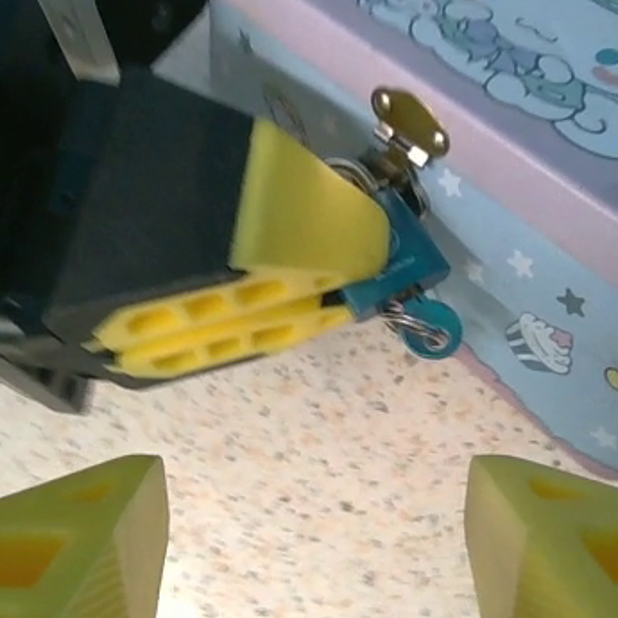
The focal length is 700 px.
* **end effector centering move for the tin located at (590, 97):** Right 58 mm; up 32 mm
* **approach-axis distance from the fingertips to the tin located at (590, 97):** 77 mm
